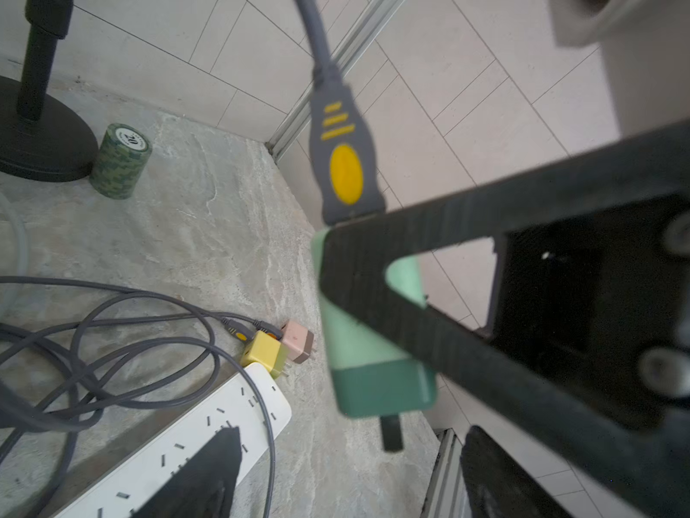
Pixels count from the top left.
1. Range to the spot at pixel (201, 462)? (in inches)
2.9 inches.
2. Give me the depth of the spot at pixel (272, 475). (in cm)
27.5 centimetres.
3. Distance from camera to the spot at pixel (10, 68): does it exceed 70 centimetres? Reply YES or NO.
NO.
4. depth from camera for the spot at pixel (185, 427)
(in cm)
23.1 centimetres.
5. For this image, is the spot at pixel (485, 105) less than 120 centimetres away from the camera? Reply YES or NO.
YES.
